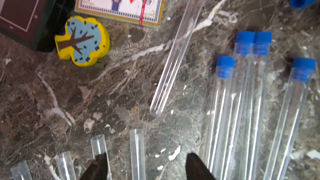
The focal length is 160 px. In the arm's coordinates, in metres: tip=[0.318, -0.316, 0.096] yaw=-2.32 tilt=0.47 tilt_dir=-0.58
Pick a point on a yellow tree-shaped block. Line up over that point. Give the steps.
Yellow tree-shaped block: at (82, 42)
Spot straight below the gripper: (151, 120)
Error right in the picture ≈ -0.071 m
Error up in the picture ≈ 0.080 m
Picture right, in the arm's axes = (cos(yaw), sin(yaw)) = (cos(-2.32), sin(-2.32)) = (-0.681, -0.732)
Picture up, in the arm's axes = (-sin(yaw), cos(yaw)) = (0.732, -0.681)
Move = error right × picture right + error up × picture up = -0.071 × (-0.681, -0.732) + 0.080 × (0.732, -0.681) = (0.107, -0.003) m
New position = tip + move = (0.318, -0.316) + (0.107, -0.003) = (0.425, -0.319) m
Length of the move = √(0.107² + (-0.003)²) = 0.107 m
Lined up before the move (within 0.02 m)? 0.107 ≥ 0.02, so no
